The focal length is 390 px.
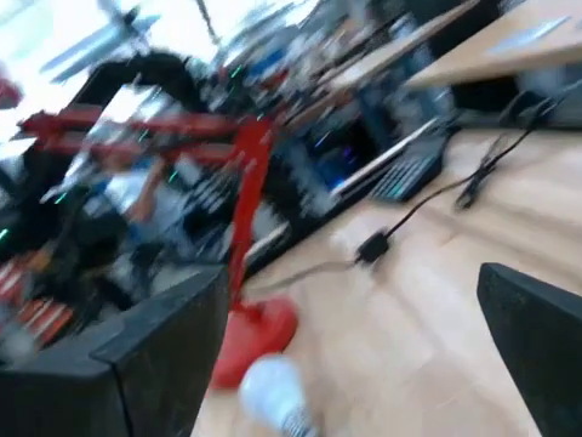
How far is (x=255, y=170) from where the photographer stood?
418 mm

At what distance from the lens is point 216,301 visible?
9.5cm

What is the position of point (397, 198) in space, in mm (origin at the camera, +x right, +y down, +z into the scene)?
(170, -32, 618)

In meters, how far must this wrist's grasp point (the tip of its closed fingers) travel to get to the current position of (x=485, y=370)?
0.229

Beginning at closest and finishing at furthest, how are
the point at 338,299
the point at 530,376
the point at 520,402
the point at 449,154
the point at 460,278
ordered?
the point at 530,376 < the point at 520,402 < the point at 460,278 < the point at 338,299 < the point at 449,154

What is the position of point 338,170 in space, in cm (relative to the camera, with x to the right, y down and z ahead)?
(31.4, -30.9, 254.0)

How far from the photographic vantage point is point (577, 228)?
1.095 ft

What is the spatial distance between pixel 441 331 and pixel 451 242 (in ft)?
0.457

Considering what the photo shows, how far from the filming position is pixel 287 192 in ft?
2.387

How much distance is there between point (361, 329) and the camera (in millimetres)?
415

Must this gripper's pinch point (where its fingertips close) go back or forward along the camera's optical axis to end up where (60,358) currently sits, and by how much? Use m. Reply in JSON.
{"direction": "back", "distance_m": 0.046}

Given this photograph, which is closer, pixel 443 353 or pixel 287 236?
pixel 443 353

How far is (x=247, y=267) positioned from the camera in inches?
30.28

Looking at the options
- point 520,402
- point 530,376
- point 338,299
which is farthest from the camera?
point 338,299

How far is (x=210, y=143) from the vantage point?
41.8 centimetres

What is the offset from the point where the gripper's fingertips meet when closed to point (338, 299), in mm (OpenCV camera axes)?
(42, 84, 391)

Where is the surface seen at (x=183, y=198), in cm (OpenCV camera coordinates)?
(-59.7, -11.2, 227.7)

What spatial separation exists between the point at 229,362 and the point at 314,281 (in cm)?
17.1

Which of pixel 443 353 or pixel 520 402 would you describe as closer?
pixel 520 402

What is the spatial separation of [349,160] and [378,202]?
6.518 ft

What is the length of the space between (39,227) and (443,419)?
537 mm

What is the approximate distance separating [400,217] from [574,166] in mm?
233

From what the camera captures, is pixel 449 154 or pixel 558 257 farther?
pixel 449 154

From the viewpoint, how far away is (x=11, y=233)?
53.5 centimetres

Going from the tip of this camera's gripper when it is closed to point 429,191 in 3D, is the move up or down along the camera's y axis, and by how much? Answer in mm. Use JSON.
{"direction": "up", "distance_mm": 61}

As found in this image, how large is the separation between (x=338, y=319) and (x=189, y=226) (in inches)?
78.79

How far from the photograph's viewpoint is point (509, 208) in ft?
1.391
